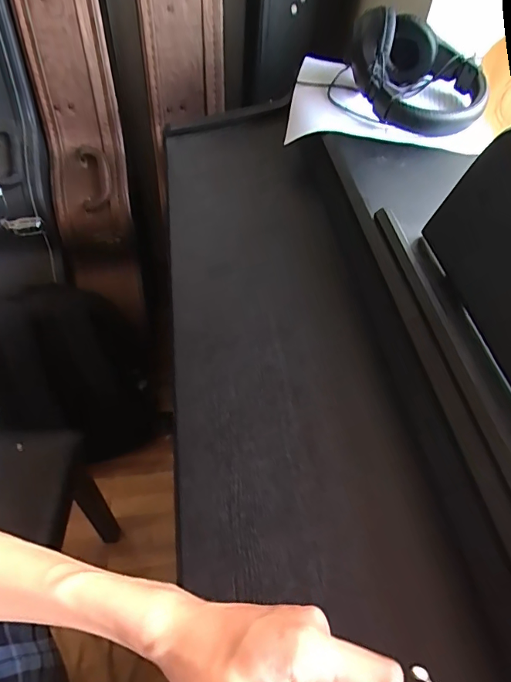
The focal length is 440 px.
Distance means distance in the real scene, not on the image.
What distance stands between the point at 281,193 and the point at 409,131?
180mm

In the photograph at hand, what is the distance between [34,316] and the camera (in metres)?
0.95

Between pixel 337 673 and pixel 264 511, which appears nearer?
pixel 337 673

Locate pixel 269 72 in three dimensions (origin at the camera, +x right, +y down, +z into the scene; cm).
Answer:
(3.3, -61.2, 100.9)

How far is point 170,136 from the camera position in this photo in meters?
0.71

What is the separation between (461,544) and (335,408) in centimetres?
13.7

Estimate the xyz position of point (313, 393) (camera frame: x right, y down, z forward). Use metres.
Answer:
(0.053, 0.048, 0.401)

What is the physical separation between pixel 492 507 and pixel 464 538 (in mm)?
37

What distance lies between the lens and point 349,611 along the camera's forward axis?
30.1 cm

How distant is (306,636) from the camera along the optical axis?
225 mm

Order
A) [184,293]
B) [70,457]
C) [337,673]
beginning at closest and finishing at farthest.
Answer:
1. [337,673]
2. [184,293]
3. [70,457]

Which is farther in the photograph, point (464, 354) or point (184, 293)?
point (184, 293)

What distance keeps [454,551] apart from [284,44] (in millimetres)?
1023

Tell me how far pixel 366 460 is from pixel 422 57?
569mm

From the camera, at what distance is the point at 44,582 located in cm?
27.2

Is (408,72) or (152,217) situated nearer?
(408,72)

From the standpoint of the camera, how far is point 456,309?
0.38 meters

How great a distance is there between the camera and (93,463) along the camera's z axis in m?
1.11

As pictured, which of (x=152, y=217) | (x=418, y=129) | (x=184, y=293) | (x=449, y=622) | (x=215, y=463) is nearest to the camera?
(x=449, y=622)

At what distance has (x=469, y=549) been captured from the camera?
30.4cm

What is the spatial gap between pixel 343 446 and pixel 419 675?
175 millimetres

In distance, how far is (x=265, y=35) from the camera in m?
0.93

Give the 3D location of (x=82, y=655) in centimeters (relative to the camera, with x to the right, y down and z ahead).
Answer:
(-17.7, 32.1, 45.1)
